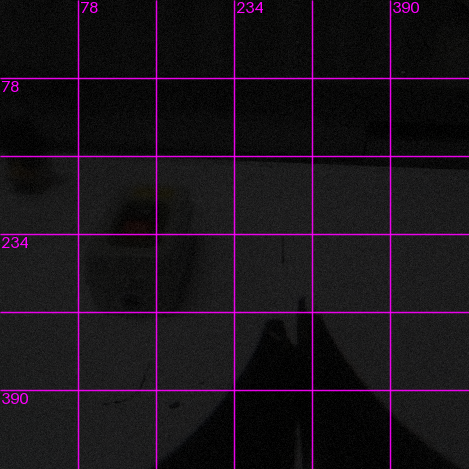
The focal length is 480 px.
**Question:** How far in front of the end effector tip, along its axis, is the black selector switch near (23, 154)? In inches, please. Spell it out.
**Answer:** thirteen inches

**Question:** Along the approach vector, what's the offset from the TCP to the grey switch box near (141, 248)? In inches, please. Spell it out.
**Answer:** seven inches

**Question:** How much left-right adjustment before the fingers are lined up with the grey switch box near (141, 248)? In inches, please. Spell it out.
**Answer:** left by four inches

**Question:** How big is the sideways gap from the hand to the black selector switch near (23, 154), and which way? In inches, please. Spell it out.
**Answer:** left by nine inches

